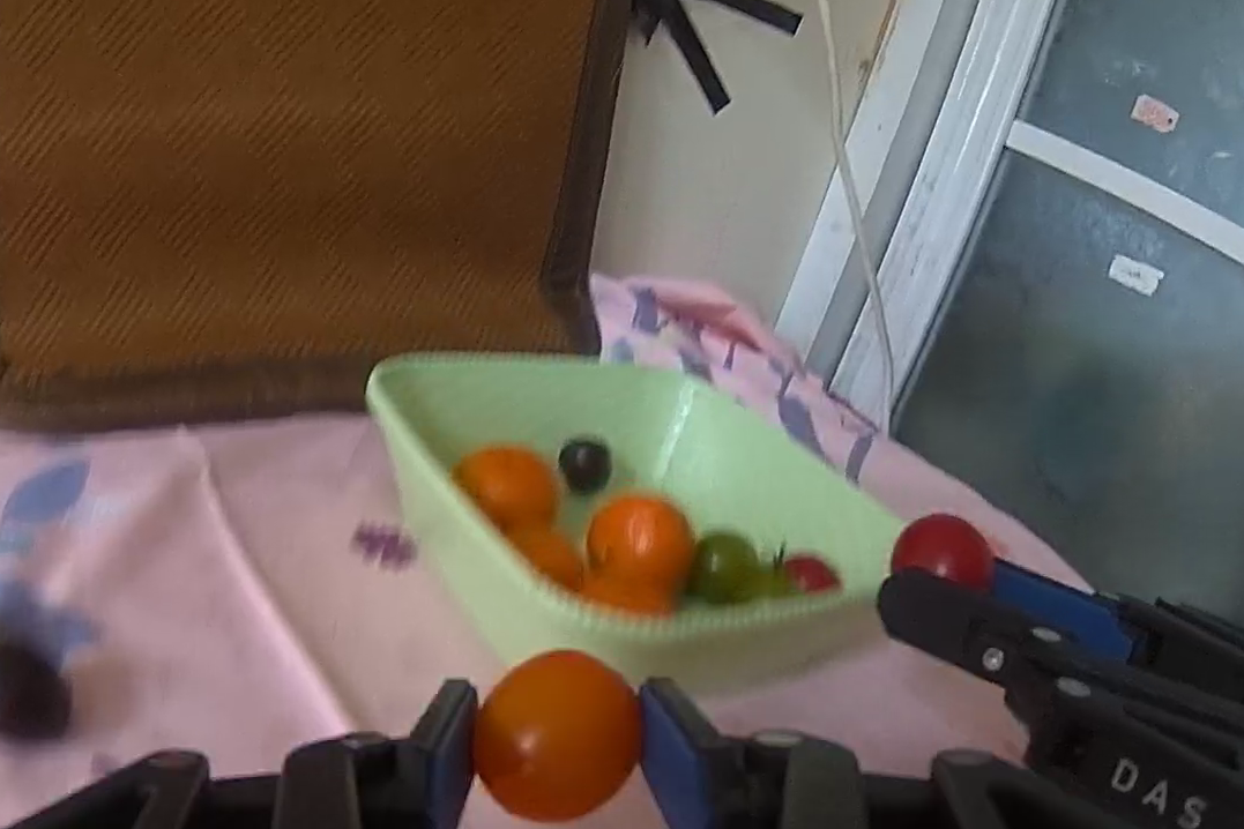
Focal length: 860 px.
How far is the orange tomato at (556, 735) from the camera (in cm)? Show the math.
Physical size ≈ 3.0 cm
Edge pixels: (553, 651), (561, 822)
Apparent size = √((561 - 553)² + (822 - 651)²) = 171 px
Depth = focal length · physical size / apparent size = 860 · 3.0 / 171 = 15.1 cm
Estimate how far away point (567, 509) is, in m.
0.367
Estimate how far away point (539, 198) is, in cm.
49.2
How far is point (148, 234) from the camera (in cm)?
37.6
